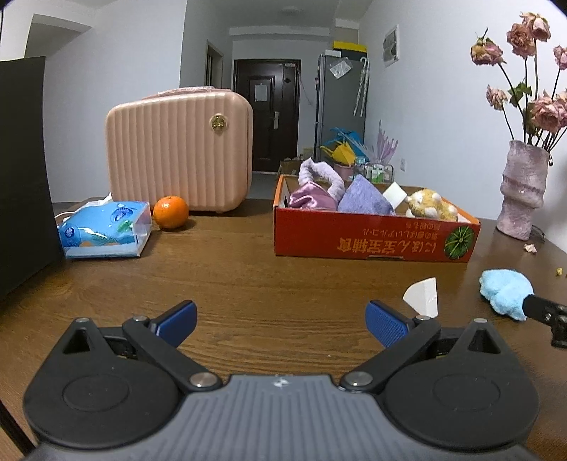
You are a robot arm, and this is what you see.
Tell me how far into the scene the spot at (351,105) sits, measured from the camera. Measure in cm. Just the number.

265.0

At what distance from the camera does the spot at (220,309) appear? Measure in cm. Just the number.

25.8

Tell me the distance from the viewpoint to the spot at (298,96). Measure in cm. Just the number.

417.8

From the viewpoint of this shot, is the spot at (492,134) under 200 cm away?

Yes.

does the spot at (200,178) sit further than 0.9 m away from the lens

No.

